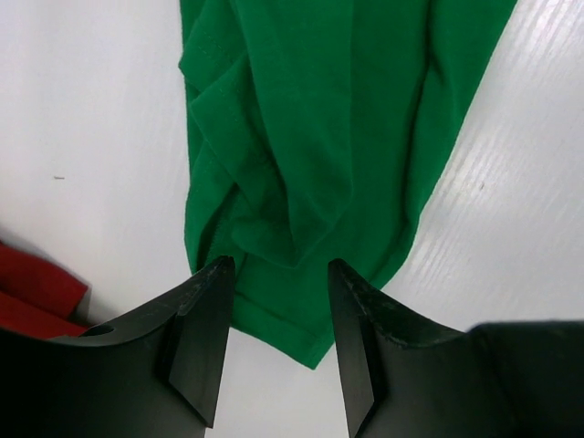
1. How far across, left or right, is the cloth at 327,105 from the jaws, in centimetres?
right: 1.8
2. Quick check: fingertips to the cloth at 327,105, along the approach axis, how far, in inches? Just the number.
1.3
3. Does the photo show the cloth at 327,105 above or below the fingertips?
above
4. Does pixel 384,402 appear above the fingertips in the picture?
no
